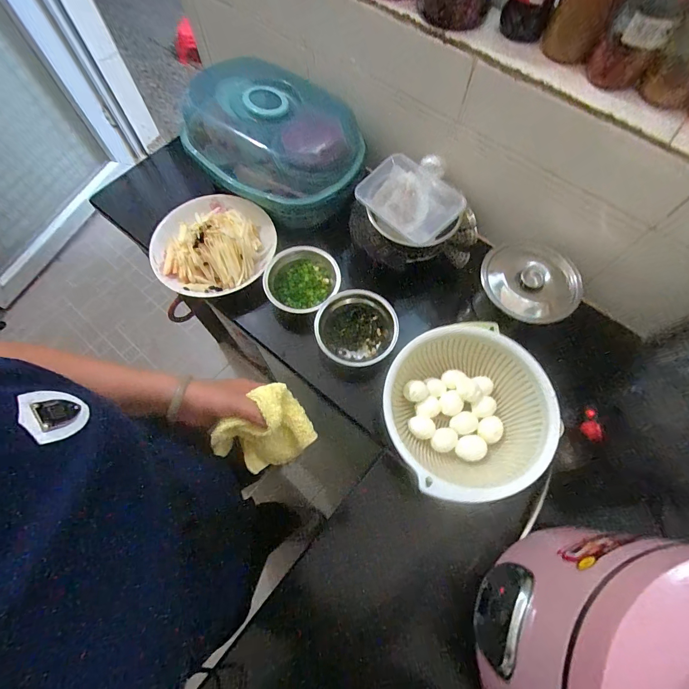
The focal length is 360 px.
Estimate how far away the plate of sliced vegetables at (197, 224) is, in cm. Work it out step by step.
Opposite edges: (149, 246), (277, 246)
Real size ≈ 23.3 cm
Apparent size = 277 - 149 = 128 px
Depth = focal length × real size / apparent size = 360 × 23.3 / 128 = 65.5 cm
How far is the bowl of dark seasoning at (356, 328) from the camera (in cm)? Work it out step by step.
Opposite edges: (313, 328), (399, 328)
Real size ≈ 14.6 cm
Apparent size = 399 - 313 = 86 px
Depth = focal length × real size / apparent size = 360 × 14.6 / 86 = 61.1 cm
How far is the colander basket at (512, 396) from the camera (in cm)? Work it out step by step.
Opposite edges: (472, 325), (472, 504)
Real size ≈ 26.1 cm
Apparent size = 504 - 325 = 179 px
Depth = focal length × real size / apparent size = 360 × 26.1 / 179 = 52.5 cm
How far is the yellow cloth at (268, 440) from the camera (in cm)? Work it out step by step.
Opposite edges: (215, 455), (289, 389)
Real size ≈ 12.6 cm
Apparent size = √((289 - 215)² + (455 - 389)²) = 99 px
Depth = focal length × real size / apparent size = 360 × 12.6 / 99 = 45.8 cm
